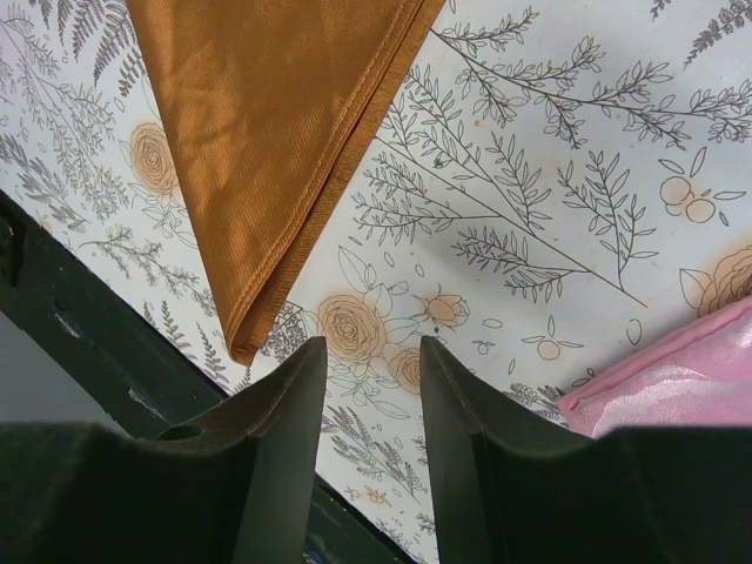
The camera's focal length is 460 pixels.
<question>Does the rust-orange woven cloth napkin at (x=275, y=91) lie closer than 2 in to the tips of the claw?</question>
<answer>No.</answer>
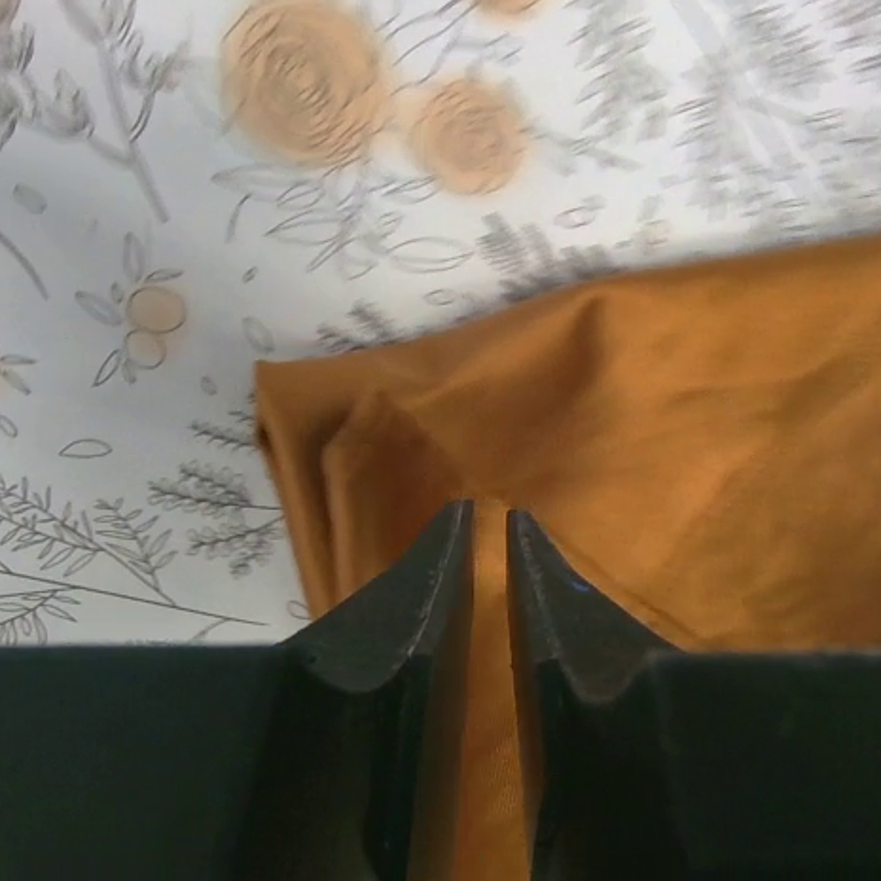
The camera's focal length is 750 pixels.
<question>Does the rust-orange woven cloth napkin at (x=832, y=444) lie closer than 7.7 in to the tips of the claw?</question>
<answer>Yes.</answer>
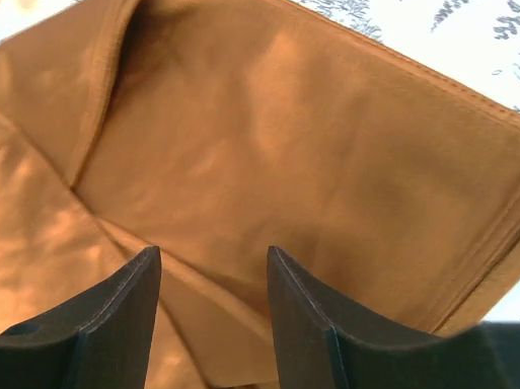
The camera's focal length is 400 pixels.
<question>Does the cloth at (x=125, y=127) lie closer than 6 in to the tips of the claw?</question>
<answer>Yes.</answer>
